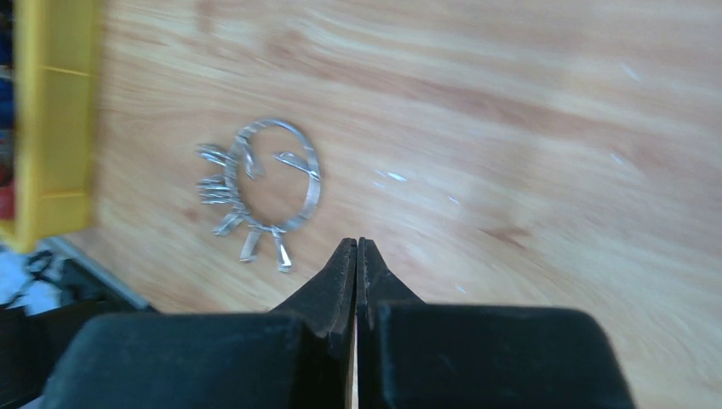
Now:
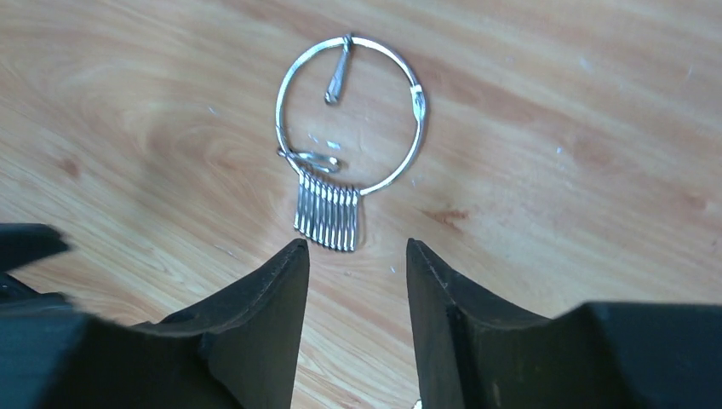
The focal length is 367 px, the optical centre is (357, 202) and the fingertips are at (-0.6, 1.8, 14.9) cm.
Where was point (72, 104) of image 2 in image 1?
[195, 165]
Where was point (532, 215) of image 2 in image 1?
[599, 228]
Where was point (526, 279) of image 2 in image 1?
[603, 295]
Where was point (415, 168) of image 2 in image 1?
[471, 191]
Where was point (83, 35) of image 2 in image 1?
[203, 112]
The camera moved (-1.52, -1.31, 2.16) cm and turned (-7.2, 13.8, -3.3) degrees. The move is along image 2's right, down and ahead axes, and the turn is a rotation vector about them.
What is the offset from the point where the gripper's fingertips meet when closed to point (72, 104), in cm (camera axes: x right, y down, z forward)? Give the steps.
In image 1: (195, 165)
Lens distortion: small
Without the rotation = (195, 165) rotated by (7.2, -13.8, 3.3) degrees = (73, 94)
Disparity in y = 94 − 104 = -10 px
Pixels from centre = 94 − 202 = -108 px
Depth = (focal length × move down − pixels from centre × move ahead) ÷ disparity = (367 × (-1.31) − (-108) × 2.16) ÷ (-10) = (-480.77 − (-233.28)) ÷ (-10) = -247.49 ÷ (-10) = 24.7 cm
Right of the camera ≈ -19.4 cm
Down from the camera ≈ -6.7 cm
From the fingertips = (right, down, depth) − fingertips = (-19.4, -6.7, 24.7) − (-0.6, 1.8, 14.9) = (-18.8, -8.5, 9.8) cm
Is that point where the fingertips would close? no
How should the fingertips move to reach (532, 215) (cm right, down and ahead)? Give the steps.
In image 1: (599, 228)
Lens distortion: small
Without the rotation = (599, 228) rotated by (7.2, -13.8, 3.3) degrees = (487, 191)
Disparity in x = 487 − 532 = -45 px
Pixels from centre = 487 − 357 = 130 px
Depth = (focal length × move right − pixels from centre × move ahead) ÷ disparity = (367 × (-1.52) − 130 × 2.16) ÷ (-45) = (-557.84 − 280.8) ÷ (-45) = -838.64 ÷ (-45) = 18.6 cm
Right of the camera = (x − centre x) × depth ÷ focal length = (532 − 357) × 18.6 ÷ 367 = 8.9 cm
Down from the camera = (y − centre y) × depth ÷ focal length = (215 − 202) × 18.6 ÷ 367 = 0.7 cm
From the fingertips = (right, down, depth) − fingertips = (8.9, 0.7, 18.6) − (-0.6, 1.8, 14.9) = (9.5, -1.1, 3.7) cm
Is that point where the fingertips would close? no
